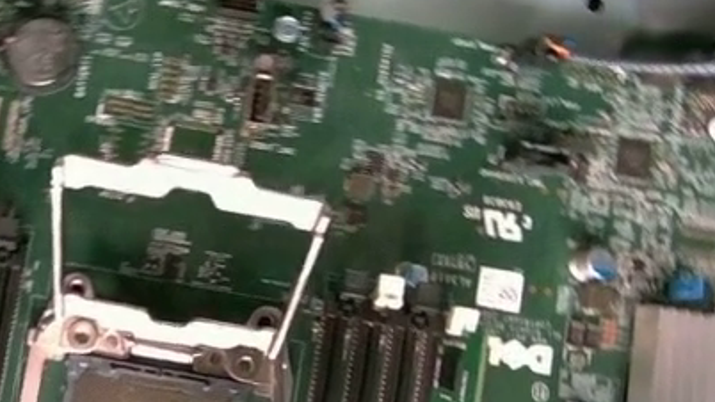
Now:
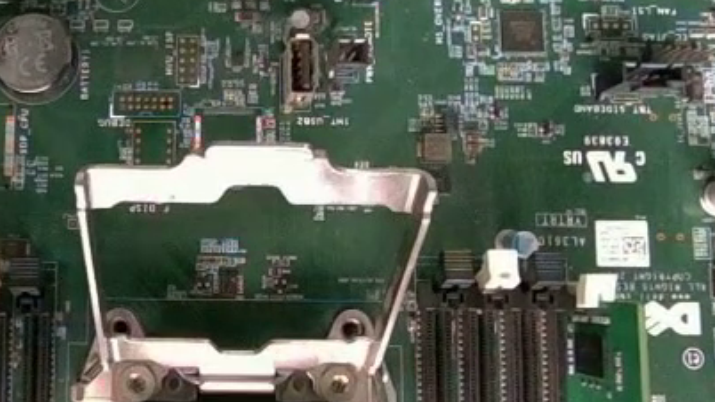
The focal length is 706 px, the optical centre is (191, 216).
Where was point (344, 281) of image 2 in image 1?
[266, 282]
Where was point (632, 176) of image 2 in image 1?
[518, 236]
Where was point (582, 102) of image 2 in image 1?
[488, 168]
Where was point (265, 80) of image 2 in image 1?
[231, 107]
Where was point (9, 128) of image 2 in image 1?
[13, 111]
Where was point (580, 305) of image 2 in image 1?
[448, 331]
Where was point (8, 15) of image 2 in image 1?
[27, 16]
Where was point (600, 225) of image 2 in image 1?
[484, 271]
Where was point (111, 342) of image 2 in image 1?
[65, 299]
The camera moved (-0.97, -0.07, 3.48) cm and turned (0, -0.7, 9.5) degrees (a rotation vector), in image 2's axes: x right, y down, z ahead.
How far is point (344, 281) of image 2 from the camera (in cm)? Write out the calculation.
Match in image 1: (266, 282)
Lens distortion: small
Without the rotation = (266, 282) rotated by (0, 0.7, -9.5) degrees = (285, 268)
Parallax in x = 285 − 344 = -59 px
Pixels from centre = 285 − 191 = 94 px
Depth = (focal length × move right − pixels from centre × move ahead) ÷ parallax = (706 × (-0.97) − 94 × 3.48) ÷ (-59) = (-684.82 − 327.12) ÷ (-59) = -1011.94 ÷ (-59) = 17.2 cm
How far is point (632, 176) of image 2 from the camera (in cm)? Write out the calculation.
Match in image 1: (518, 236)
Lens distortion: small
Without the rotation = (518, 236) rotated by (0, 0.7, -9.5) degrees = (527, 181)
Parallax in x = 527 − 632 = -105 px
Pixels from centre = 527 − 191 = 336 px
Depth = (focal length × move right − pixels from centre × move ahead) ÷ parallax = (706 × (-0.97) − 336 × 3.48) ÷ (-105) = (-684.82 − 1169.28) ÷ (-105) = -1854.1 ÷ (-105) = 17.7 cm
